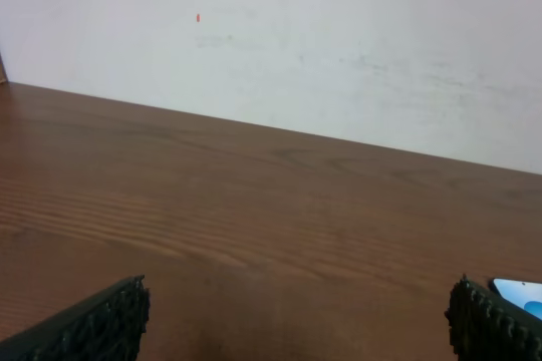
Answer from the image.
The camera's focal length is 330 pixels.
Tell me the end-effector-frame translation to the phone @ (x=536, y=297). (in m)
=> Right 0.246 meters; down 0.186 meters; forward 0.180 meters
